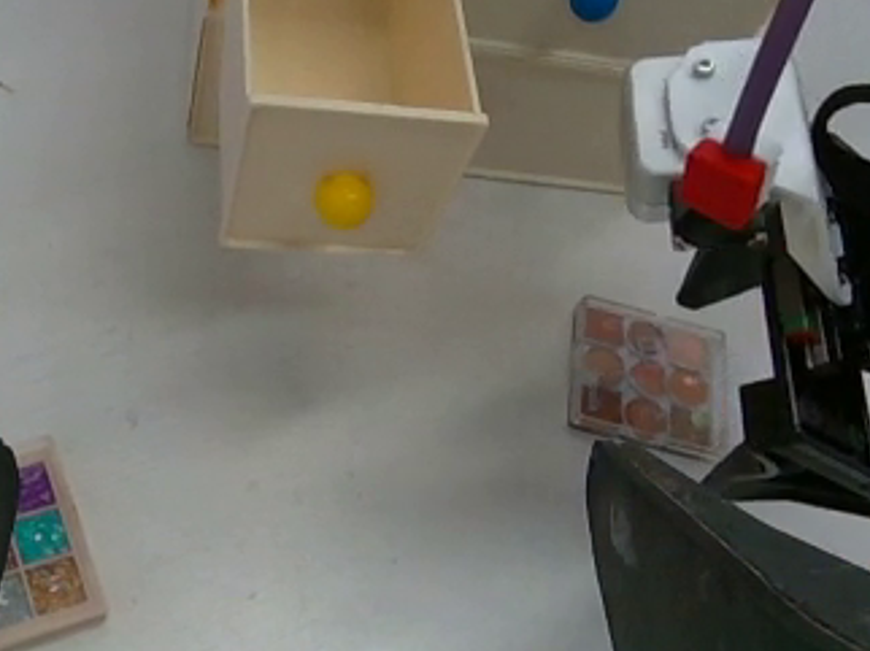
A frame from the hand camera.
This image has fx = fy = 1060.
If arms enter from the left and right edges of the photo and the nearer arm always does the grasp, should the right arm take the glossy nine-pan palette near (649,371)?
Yes
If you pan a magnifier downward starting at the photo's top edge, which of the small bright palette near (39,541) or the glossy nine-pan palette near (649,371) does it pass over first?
The glossy nine-pan palette
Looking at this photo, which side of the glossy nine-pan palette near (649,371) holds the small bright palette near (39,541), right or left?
Left
